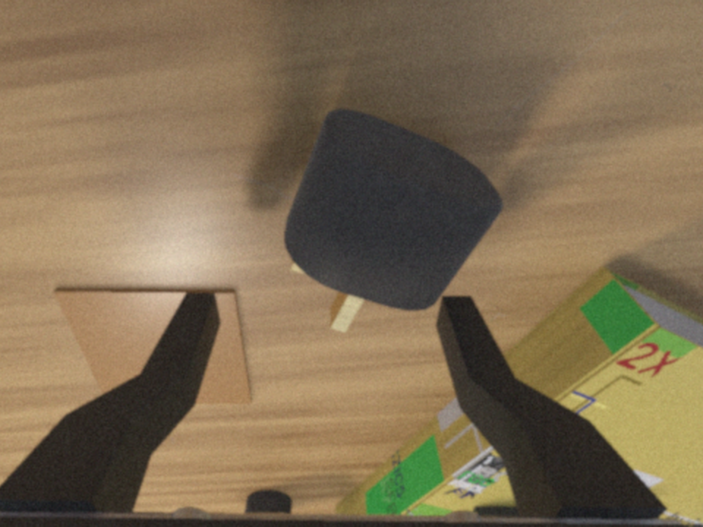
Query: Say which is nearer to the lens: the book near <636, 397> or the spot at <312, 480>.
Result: book near <636, 397>
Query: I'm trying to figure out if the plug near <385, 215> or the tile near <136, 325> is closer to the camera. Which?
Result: plug
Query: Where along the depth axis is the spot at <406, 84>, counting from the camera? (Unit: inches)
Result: 4.0
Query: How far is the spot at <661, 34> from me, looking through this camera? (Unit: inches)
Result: 3.8
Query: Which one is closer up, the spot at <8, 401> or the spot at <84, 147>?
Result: spot at <84, 147>
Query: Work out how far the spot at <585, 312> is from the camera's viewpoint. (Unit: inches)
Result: 5.3
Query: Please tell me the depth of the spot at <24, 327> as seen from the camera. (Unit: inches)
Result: 5.5
